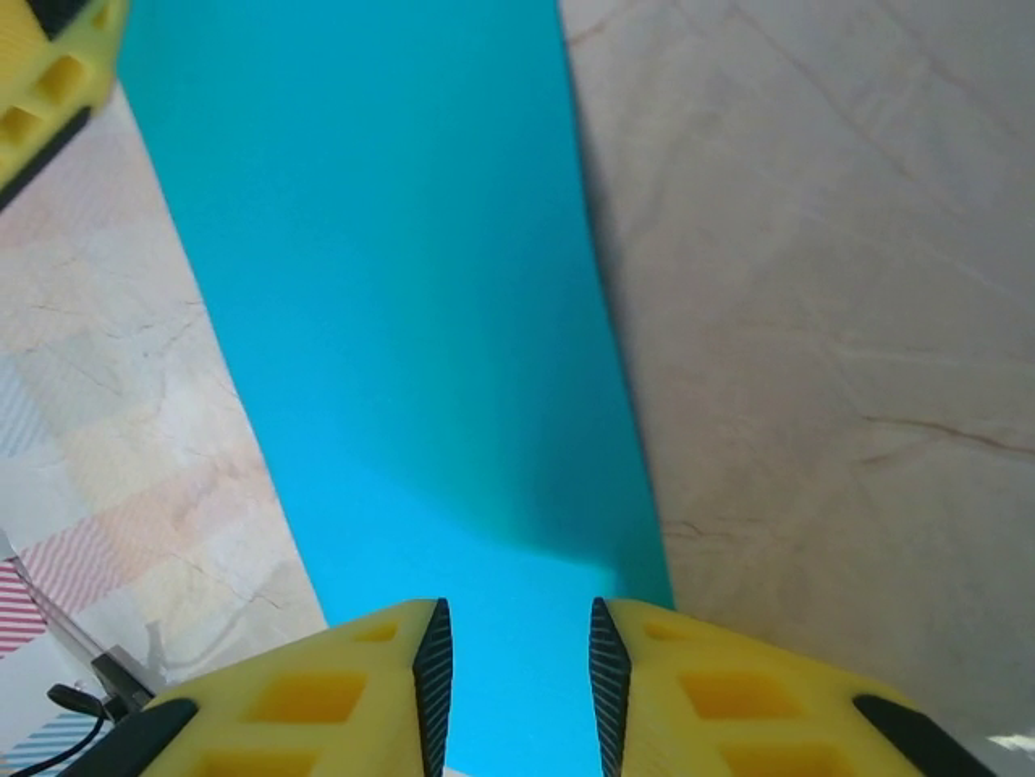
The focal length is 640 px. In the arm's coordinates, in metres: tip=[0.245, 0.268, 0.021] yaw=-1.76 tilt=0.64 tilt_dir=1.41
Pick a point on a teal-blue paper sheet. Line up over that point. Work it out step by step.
Teal-blue paper sheet: pixel (367, 161)
Where the gripper would land: (566, 580)
Offset right in the image: about -0.034 m
Offset up in the image: about 0.062 m
Image right, in the arm's axes = (cos(yaw), sin(yaw)) = (cos(-1.76), sin(-1.76)) = (-0.188, -0.982)
Image up, in the arm's axes = (-sin(yaw), cos(yaw)) = (0.982, -0.188)
Move = offset right * image right + offset up * image up = -0.034 * (-0.188, -0.982) + 0.062 * (0.982, -0.188) = (0.067, 0.022) m
Target = tip + move = (0.245, 0.268) + (0.067, 0.022) = (0.312, 0.290) m
Distance to move = sqrt(0.067^2 + 0.022^2) = 0.071 m
Already lined up (within 0.02 m)? 0.071 >= 0.02, so no
